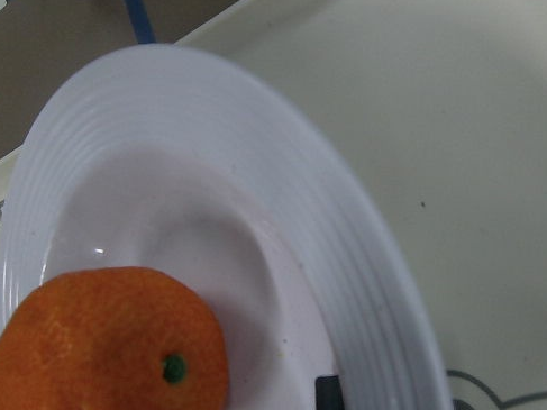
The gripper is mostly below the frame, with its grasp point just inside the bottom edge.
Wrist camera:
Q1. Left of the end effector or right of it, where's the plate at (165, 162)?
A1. left

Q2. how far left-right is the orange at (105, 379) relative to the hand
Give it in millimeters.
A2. left: 92 millimeters

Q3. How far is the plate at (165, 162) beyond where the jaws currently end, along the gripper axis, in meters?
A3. about 0.045 meters

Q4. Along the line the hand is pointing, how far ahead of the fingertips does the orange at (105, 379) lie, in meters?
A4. about 0.041 meters

